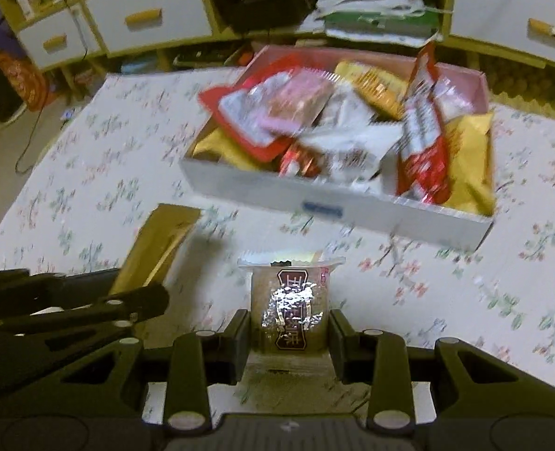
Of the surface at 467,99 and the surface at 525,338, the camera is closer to the surface at 525,338.
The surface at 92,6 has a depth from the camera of 73.2 cm.
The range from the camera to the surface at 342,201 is 25.1 cm.
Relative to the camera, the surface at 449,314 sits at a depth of 22.0 cm.
